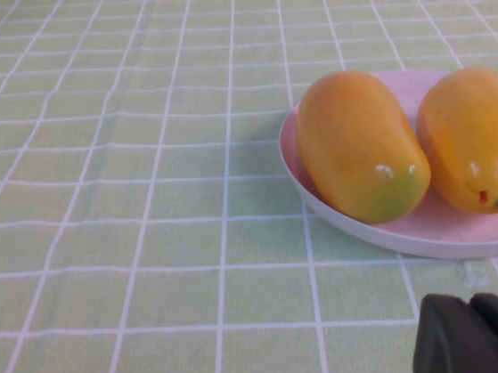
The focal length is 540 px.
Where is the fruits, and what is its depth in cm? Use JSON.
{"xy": [360, 147], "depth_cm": 27.6}
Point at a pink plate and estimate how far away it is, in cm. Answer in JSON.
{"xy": [436, 235], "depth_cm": 29.9}
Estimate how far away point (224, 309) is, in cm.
27.0
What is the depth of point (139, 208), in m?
0.332
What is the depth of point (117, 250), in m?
0.306
